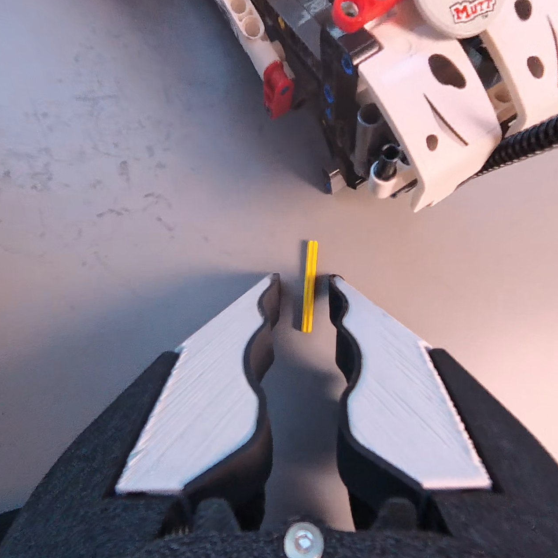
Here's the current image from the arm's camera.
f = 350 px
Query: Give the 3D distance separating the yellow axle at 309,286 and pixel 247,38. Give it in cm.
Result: That's roughly 8.8 cm.
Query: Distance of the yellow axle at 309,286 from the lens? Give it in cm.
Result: Roughly 15.1 cm from the viewpoint.
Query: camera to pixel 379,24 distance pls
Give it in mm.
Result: Around 89 mm.
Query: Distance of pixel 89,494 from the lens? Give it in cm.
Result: Its depth is about 6.1 cm.
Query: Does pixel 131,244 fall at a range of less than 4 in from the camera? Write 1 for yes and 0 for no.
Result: 0
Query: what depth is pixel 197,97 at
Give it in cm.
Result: Approximately 17.7 cm.
